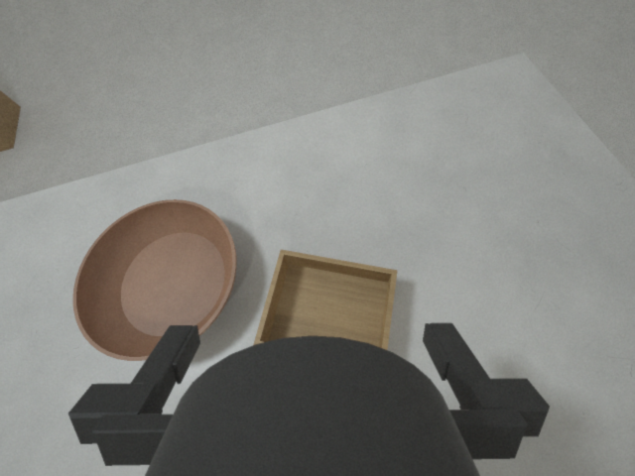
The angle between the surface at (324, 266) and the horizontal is 88 deg.
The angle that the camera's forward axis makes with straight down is 24 deg.
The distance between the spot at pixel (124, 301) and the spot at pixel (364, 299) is 19.5 cm.
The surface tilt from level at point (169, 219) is 54 deg.
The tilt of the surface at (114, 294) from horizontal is 47 deg.
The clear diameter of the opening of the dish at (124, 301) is 12.0 cm.
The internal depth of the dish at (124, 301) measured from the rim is 2.6 cm.
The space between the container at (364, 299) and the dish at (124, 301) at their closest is 2.7 cm.
